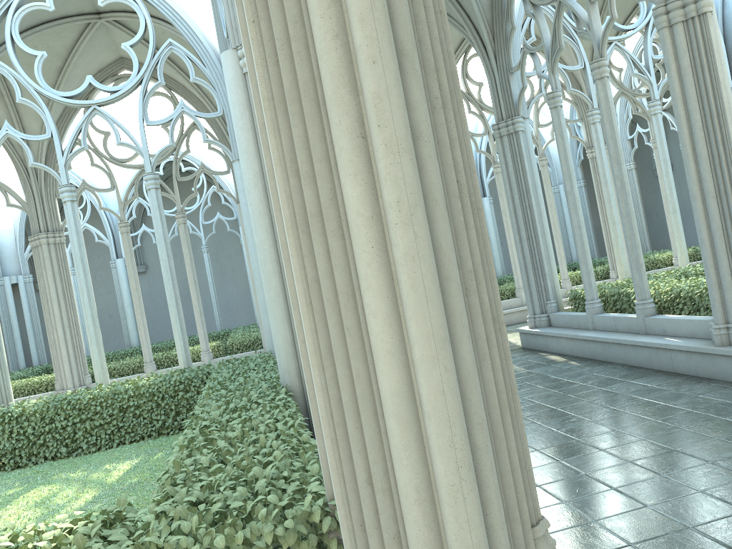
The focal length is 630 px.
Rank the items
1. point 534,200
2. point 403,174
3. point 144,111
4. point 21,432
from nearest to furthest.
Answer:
point 403,174 < point 21,432 < point 144,111 < point 534,200

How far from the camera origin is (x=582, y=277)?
31.9 ft

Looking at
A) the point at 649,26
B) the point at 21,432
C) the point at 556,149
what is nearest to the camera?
the point at 21,432

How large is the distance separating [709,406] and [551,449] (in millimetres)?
1662

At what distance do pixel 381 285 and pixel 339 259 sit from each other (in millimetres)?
178

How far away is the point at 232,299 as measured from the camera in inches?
1072

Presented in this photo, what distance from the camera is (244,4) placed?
2.14 metres

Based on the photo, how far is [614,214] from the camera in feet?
38.1

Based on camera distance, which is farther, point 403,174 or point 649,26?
point 649,26

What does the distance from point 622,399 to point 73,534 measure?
568 cm

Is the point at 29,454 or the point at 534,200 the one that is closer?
the point at 29,454

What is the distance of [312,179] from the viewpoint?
2.07 m

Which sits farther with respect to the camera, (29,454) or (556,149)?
(556,149)

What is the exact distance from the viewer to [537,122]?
16514 mm

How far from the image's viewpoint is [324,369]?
83.2 inches

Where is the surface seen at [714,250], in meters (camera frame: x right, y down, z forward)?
(3.71, -0.26, 6.75)

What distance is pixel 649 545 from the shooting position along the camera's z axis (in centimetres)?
355

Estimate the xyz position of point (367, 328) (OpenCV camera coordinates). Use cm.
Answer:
(0, 17, 202)

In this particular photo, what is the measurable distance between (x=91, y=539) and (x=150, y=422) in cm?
686

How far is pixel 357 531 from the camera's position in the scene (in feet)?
6.87

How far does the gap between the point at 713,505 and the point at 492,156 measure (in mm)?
13236

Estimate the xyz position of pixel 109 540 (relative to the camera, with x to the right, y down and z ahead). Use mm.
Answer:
(-1156, 1197, 2851)

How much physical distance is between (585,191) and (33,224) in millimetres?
19541
